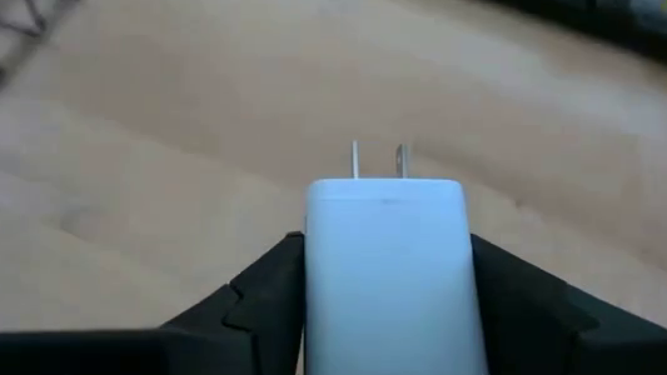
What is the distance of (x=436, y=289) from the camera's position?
0.287ft

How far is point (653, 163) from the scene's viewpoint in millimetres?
196

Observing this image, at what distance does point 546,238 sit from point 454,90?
0.269 ft

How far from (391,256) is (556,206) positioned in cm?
12.1

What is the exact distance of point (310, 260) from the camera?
91 millimetres

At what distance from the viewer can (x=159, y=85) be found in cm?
17.6

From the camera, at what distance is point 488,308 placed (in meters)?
0.083

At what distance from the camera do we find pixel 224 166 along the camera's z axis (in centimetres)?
16.2

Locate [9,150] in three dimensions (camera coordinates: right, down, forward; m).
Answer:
(-0.122, -0.014, 0.153)

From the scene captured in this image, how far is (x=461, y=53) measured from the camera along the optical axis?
0.700ft

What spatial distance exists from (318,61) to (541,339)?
162 millimetres

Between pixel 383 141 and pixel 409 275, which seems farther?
pixel 383 141

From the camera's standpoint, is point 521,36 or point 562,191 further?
point 521,36

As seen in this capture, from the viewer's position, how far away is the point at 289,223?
155mm

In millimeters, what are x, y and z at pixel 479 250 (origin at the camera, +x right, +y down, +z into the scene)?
(34, 14, 92)

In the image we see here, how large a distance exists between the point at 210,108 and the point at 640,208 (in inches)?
7.86

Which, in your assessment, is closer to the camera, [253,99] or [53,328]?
[53,328]

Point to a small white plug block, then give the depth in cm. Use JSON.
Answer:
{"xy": [393, 268], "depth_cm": 8.9}
